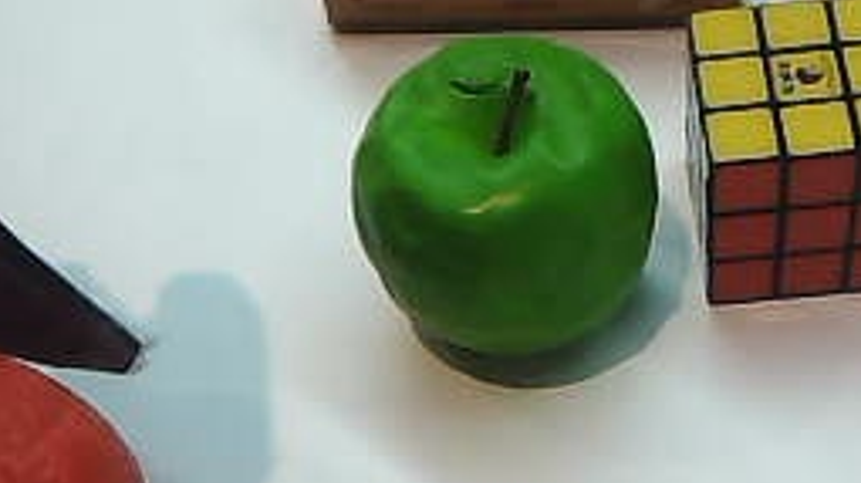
**Question:** If this photo were mirrored horizontally, which would appear on the right, the apple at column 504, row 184 or the cube at column 812, row 133?
A. the cube B. the apple
**Answer:** B

**Question:** Would choosing the apple be an error if the request was for whichever of the apple and the cube at column 812, row 133 is further left in the image?
A. no B. yes
**Answer:** A

